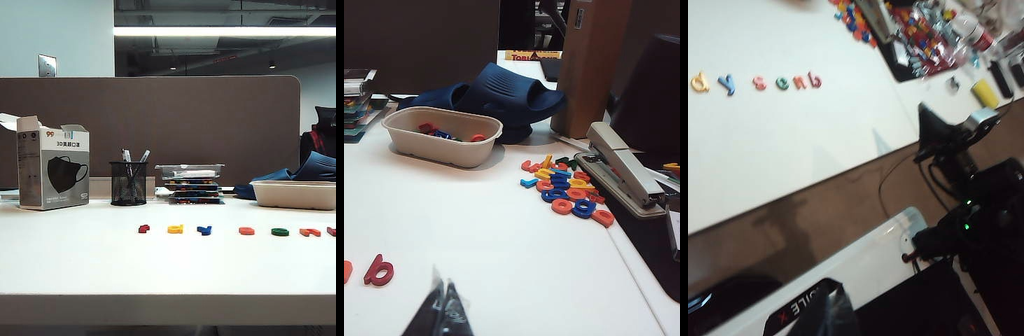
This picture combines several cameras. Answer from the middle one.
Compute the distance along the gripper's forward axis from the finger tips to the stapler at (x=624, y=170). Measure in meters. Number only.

0.278

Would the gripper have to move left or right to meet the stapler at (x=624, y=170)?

right

